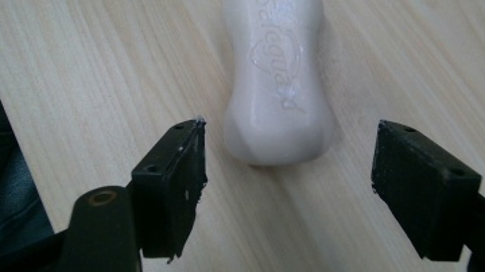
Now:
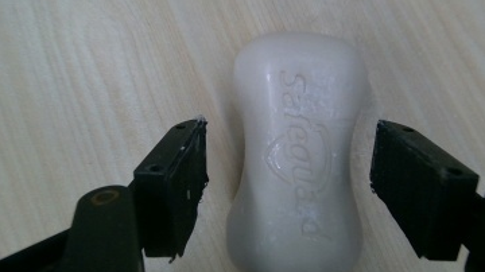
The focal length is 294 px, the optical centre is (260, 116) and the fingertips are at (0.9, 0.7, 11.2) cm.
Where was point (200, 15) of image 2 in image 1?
out of view
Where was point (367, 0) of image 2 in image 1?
out of view
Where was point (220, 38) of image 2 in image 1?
out of view
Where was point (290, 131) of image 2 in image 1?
[266, 36]
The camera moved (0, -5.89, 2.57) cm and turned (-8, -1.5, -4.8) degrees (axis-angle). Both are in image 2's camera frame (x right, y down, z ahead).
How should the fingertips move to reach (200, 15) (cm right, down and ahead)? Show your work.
Same point in image 1: out of view, so can't triangulate
Depth ≈ 13.1 cm
Right of the camera = (x − centre x) × depth / focal length = (200 − 260) × 13.1 / 294 = -2.7 cm
Down from the camera = (y − centre y) × depth / focal length = (15 − 116) × 13.1 / 294 = -4.5 cm
From the fingertips = (right, down, depth) − fingertips = (-2.7, -4.5, 13.1) − (0.9, 0.7, 11.2) = (-3.6, -5.2, 1.9) cm
Would the fingertips close on that exact spot? no
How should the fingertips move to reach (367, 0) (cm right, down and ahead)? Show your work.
Same point in image 1: out of view, so can't triangulate
Depth ≈ 13.5 cm
Right of the camera = (x − centre x) × depth / focal length = (367 − 260) × 13.5 / 294 = 4.9 cm
Down from the camera = (y − centre y) × depth / focal length = (0 − 116) × 13.5 / 294 = -5.3 cm
From the fingertips = (right, down, depth) − fingertips = (4.9, -5.3, 13.5) − (0.9, 0.7, 11.2) = (4.0, -6.0, 2.3) cm
Would the fingertips close on that exact spot? no
